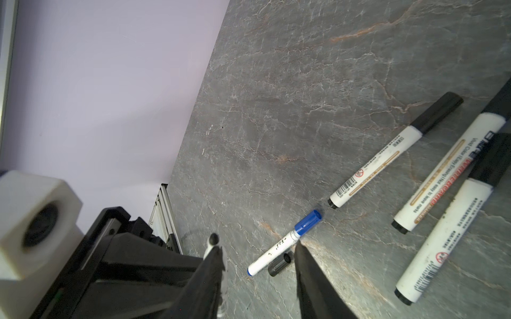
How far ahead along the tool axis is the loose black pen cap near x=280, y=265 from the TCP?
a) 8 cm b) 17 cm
a
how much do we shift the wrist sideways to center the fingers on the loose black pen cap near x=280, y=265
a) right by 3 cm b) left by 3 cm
a
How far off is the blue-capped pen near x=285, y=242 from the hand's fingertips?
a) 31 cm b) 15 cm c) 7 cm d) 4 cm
b
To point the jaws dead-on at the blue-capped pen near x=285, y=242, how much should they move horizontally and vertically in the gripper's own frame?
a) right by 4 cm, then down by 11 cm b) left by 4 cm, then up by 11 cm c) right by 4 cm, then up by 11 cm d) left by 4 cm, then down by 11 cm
a
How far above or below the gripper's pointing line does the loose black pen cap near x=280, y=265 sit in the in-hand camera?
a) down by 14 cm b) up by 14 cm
a
